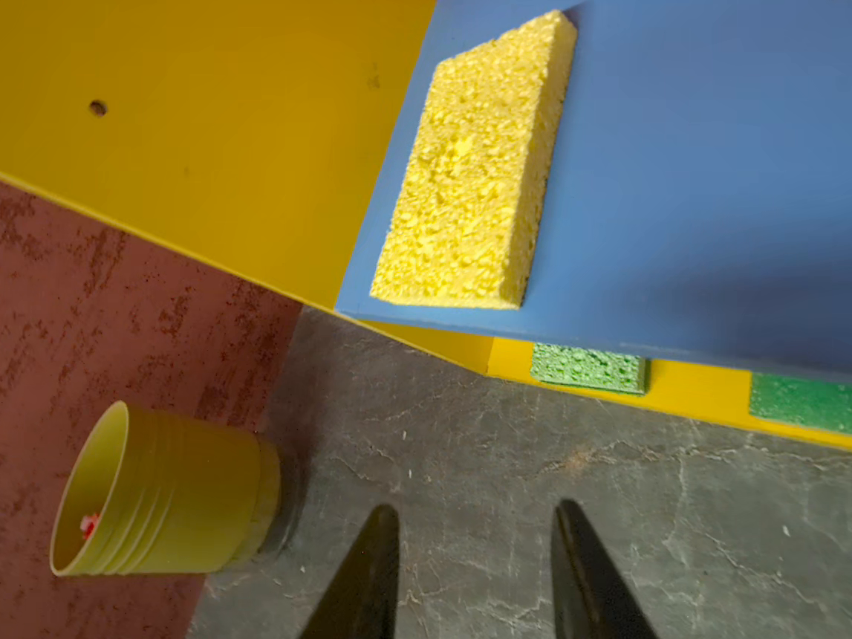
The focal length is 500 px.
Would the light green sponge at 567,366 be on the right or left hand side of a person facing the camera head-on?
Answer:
Left
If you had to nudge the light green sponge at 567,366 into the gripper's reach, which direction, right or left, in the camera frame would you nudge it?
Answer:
Left
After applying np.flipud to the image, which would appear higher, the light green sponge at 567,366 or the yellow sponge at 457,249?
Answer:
The light green sponge
